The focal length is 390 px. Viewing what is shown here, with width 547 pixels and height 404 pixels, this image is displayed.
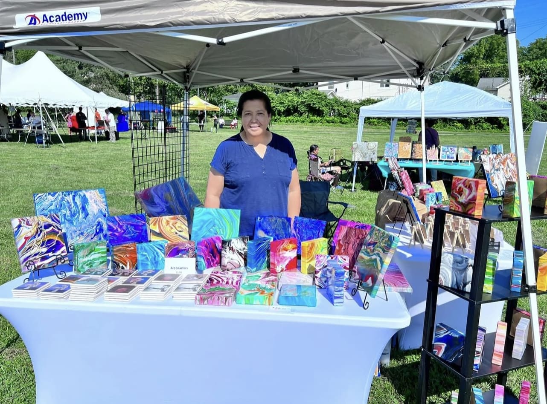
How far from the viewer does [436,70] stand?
3984 mm

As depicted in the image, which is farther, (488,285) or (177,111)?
(177,111)

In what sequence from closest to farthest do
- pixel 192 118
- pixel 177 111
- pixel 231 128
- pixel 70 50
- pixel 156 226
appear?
pixel 156 226 < pixel 70 50 < pixel 177 111 < pixel 231 128 < pixel 192 118

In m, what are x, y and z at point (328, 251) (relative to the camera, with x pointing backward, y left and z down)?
(-2.07, -0.30, 0.27)

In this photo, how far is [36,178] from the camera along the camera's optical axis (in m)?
7.85

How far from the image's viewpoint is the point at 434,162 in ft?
24.6

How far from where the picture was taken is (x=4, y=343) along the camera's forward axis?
2619 mm

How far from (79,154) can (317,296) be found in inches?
465

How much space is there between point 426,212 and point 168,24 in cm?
202

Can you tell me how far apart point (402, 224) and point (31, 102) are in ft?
43.1

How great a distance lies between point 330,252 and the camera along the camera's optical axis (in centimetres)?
203

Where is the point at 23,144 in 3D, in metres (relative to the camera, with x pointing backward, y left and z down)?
(-13.64, 8.83, -2.03)

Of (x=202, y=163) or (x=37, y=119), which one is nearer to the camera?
(x=202, y=163)

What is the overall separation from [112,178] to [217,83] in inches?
175

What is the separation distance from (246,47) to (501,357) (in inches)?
114

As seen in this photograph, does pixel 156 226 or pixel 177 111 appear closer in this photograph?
pixel 156 226

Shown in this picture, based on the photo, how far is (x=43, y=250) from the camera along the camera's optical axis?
1.86 metres

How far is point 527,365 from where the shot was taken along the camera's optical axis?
69.4 inches

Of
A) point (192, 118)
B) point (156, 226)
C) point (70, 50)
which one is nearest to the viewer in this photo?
point (156, 226)

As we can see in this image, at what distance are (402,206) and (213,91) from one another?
3158 centimetres

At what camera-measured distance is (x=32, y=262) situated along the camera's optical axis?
1.83 meters

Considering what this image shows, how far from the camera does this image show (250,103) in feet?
7.33

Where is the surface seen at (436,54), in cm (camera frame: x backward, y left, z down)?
(-343, -144, -131)
